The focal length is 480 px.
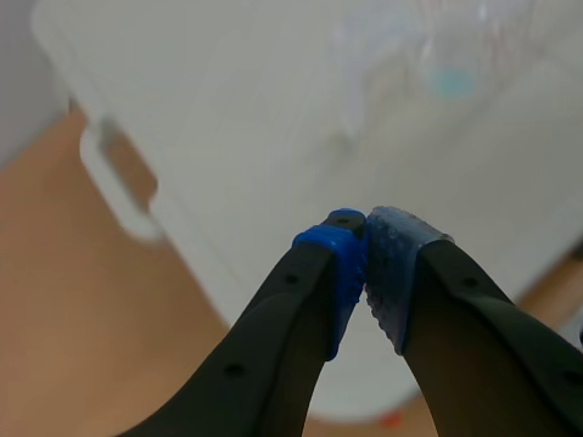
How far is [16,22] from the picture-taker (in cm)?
66.6

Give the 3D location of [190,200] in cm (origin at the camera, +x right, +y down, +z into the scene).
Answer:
(-7.2, -1.3, 35.0)

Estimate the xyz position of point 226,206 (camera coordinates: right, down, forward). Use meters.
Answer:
(-0.044, -0.009, 0.338)

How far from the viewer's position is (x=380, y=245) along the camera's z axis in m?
0.118

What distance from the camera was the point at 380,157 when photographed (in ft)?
1.035

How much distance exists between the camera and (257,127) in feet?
1.173

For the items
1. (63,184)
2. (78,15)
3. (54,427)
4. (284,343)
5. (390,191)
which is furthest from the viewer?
(63,184)

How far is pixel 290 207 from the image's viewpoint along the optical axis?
1.056ft

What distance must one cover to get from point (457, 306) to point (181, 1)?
0.436 metres

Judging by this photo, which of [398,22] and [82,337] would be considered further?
[82,337]

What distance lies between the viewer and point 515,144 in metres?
0.288

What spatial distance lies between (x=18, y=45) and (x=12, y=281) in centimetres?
32.9

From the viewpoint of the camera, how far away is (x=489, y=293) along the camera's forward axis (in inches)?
3.39

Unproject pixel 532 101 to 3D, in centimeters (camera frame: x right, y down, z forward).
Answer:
(15.4, -7.5, 29.4)

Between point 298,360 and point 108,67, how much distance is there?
0.422 meters

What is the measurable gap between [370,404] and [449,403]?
0.600 ft

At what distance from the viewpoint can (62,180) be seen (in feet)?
2.371

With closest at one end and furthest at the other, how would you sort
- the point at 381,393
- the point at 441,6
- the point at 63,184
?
1. the point at 381,393
2. the point at 441,6
3. the point at 63,184

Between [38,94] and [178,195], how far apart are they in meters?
0.527

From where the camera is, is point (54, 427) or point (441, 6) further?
point (54, 427)

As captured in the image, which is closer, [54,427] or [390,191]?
[390,191]

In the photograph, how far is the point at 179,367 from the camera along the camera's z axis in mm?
550

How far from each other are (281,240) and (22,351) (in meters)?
0.484
